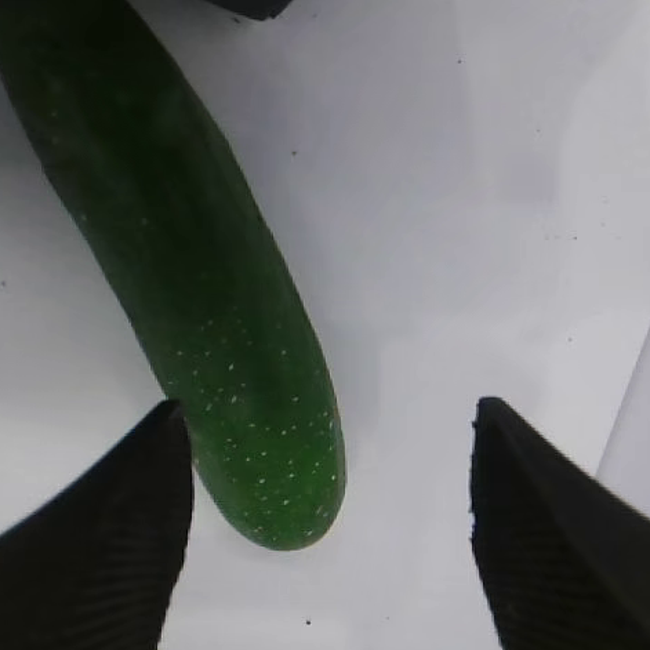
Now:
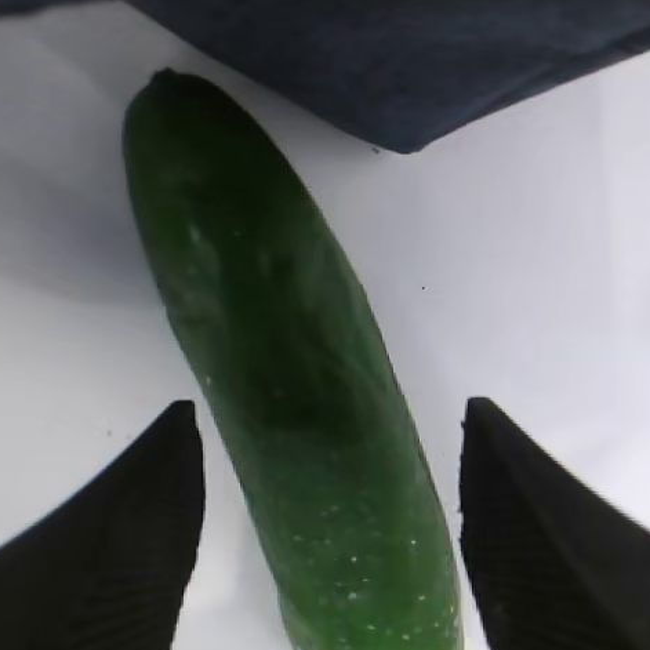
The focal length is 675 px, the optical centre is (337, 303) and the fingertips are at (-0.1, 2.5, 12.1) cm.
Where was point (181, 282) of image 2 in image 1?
[48, 127]
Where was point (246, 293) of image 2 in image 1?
[108, 133]
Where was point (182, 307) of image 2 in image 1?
[52, 152]
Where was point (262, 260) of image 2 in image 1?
[120, 103]
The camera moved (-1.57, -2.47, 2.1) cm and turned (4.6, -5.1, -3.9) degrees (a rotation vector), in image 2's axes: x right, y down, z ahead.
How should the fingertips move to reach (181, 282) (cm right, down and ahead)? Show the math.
Match in image 1: (48, 127)
Lens distortion: small
Corrected for the turn = (48, 127) rotated by (-4.6, 5.1, 3.9) degrees = (131, 172)
Disparity in y = 172 - 282 = -110 px
Pixels from centre = 172 - 303 = -131 px
Depth = (focal length * move down - pixels from centre * move ahead) / disparity = (675 * (-2.47) - (-131) * 2.1) / (-110) = (-1667.25 - (-275.1)) / (-110) = -1392.15 / (-110) = 12.7 cm
Right of the camera = (x - centre x) * depth / focal length = (181 - 337) * 12.7 / 675 = -2.9 cm
Down from the camera = (y - centre y) * depth / focal length = (282 - 303) * 12.7 / 675 = -0.4 cm
From the fingertips = (right, down, depth) - fingertips = (-2.9, -0.4, 12.7) - (-0.1, 2.5, 12.1) = (-2.8, -2.9, 0.6) cm
Between the fingers? no
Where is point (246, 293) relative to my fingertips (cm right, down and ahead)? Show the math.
Match in image 1: (108, 133)
Lens distortion: small
Corrected for the turn = (108, 133) rotated by (-4.6, 5.1, 3.9) degrees = (186, 181)
Disparity in y = 181 - 293 = -112 px
Pixels from centre = 181 - 303 = -122 px
Depth = (focal length * move down - pixels from centre * move ahead) / disparity = (675 * (-2.47) - (-122) * 2.1) / (-112) = (-1667.25 - (-256.2)) / (-112) = -1411.05 / (-112) = 12.6 cm
Right of the camera = (x - centre x) * depth / focal length = (246 - 337) * 12.6 / 675 = -1.7 cm
Down from the camera = (y - centre y) * depth / focal length = (293 - 303) * 12.6 / 675 = -0.2 cm
From the fingertips = (right, down, depth) - fingertips = (-1.7, -0.2, 12.6) - (-0.1, 2.5, 12.1) = (-1.6, -2.7, 0.5) cm
Between the fingers? no
